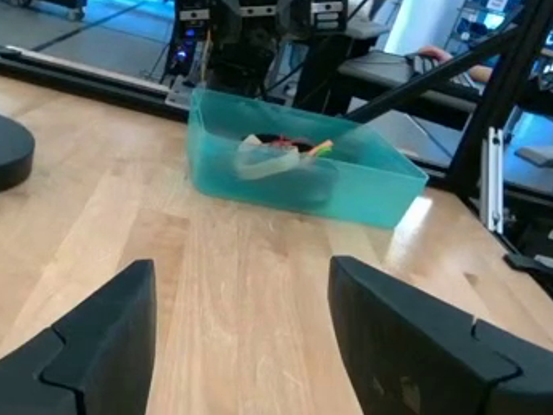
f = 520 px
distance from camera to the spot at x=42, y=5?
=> The depth is 490.8 cm.
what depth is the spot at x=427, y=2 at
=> Looks like 394.7 cm.
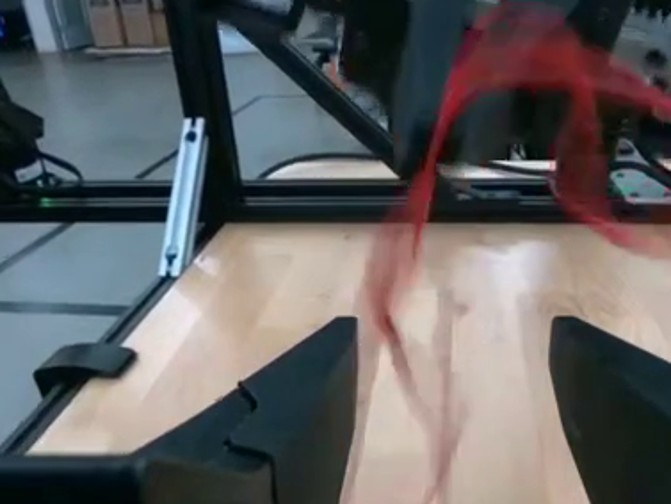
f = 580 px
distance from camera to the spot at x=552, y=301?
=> The depth is 41.3 cm.
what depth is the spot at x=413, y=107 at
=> Looks like 10.8 cm.
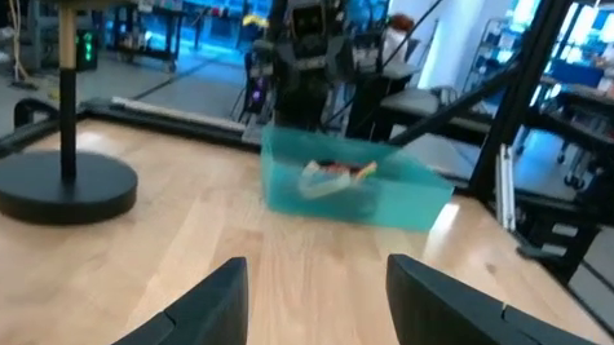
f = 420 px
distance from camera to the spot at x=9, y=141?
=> The depth is 51.4 cm.
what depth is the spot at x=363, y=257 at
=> Looks like 48.7 cm.
